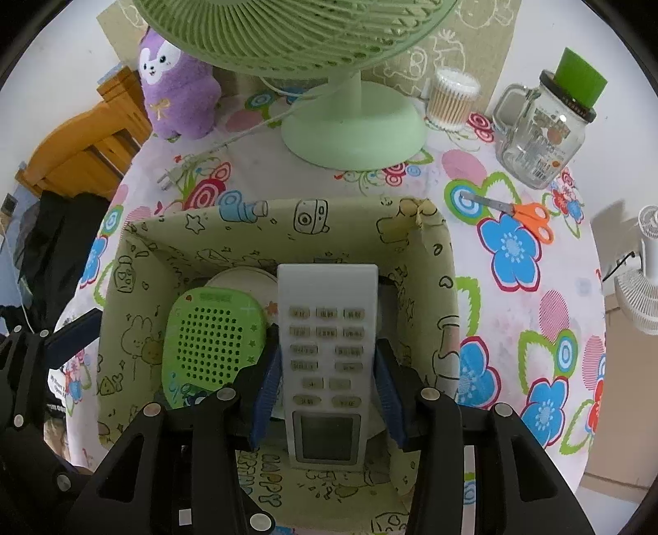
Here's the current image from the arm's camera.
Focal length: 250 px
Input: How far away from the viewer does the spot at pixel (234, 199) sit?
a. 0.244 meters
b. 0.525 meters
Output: a
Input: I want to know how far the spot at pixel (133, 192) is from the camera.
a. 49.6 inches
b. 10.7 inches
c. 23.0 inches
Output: b
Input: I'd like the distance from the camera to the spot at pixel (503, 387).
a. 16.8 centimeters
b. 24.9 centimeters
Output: a
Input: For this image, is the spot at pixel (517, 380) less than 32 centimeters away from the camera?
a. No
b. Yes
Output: b
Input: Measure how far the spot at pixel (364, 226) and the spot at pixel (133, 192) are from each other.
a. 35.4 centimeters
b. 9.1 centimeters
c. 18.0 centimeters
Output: a
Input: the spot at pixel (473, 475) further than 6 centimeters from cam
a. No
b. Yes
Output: b
